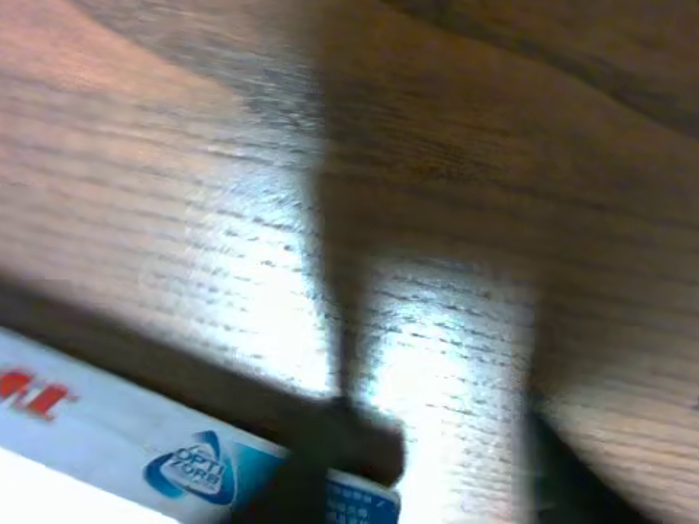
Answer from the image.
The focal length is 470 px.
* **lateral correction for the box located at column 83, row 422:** 6.3 cm to the left
